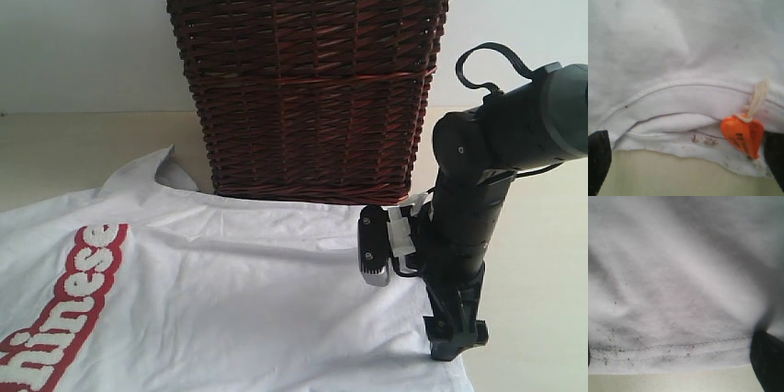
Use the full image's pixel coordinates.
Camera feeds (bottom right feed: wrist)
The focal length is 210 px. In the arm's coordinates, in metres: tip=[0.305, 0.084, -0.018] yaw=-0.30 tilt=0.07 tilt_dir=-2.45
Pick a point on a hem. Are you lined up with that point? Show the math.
Hem: at (670, 349)
Where the gripper would land: (672, 343)
Error right in the picture ≈ -0.001 m
Error up in the picture ≈ -0.003 m
Picture right, in the arm's axes = (cos(yaw), sin(yaw)) = (cos(-0.30), sin(-0.30)) = (0.955, -0.296)
Picture up, in the arm's axes = (-sin(yaw), cos(yaw)) = (0.296, 0.955)
Move = error right · picture right + error up · picture up = -0.001 · (0.955, -0.296) + (-0.003) · (0.296, 0.955) = (-0.002, -0.003) m
New position = tip + move = (0.305, 0.084) + (-0.002, -0.003) = (0.303, 0.081) m
Length of the move = √((-0.002)² + (-0.003)²) = 0.004 m
Lined up (within 0.02 m)? 0.004 < 0.02, so yes
